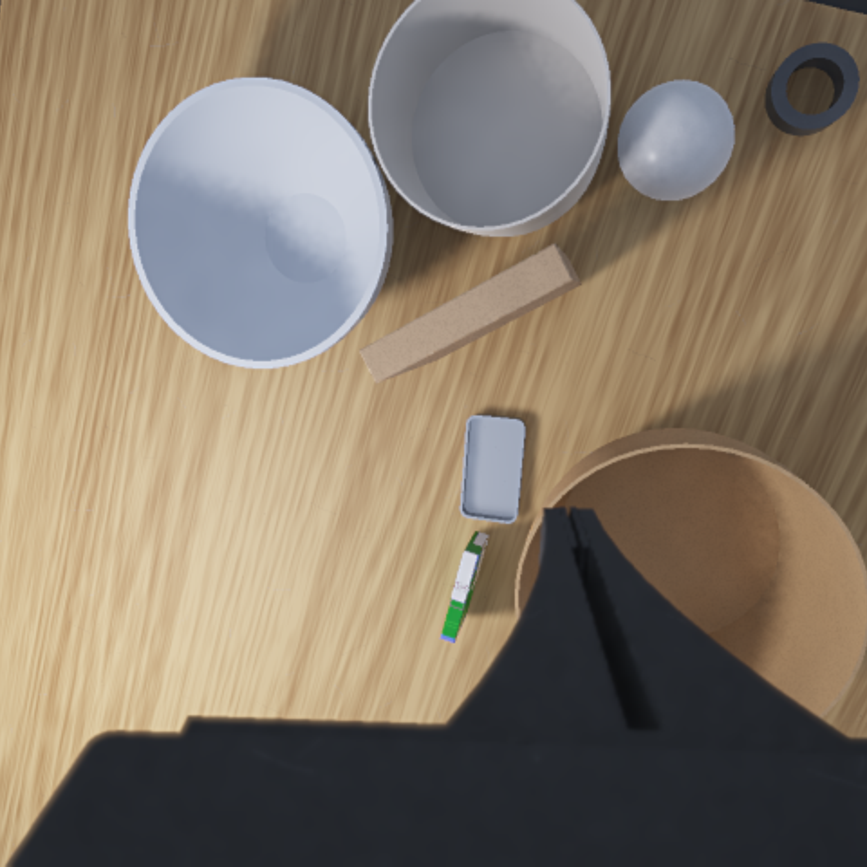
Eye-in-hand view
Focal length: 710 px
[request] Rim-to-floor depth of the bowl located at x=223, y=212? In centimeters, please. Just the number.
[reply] 8.3
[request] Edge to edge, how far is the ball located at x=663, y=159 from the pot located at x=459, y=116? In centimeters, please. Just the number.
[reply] 0.7
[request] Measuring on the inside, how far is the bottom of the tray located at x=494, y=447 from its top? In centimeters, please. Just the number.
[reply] 0.8
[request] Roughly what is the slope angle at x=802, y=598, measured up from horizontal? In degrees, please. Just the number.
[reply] 78
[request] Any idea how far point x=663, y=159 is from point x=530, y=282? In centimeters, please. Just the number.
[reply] 12.9
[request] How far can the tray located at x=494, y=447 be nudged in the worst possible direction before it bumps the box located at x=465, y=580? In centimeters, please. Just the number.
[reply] 1.2
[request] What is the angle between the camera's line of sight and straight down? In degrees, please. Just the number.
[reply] 17
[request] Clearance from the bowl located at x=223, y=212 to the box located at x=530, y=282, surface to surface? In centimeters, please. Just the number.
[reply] 2.6
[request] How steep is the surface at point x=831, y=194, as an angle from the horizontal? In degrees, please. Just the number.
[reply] 0
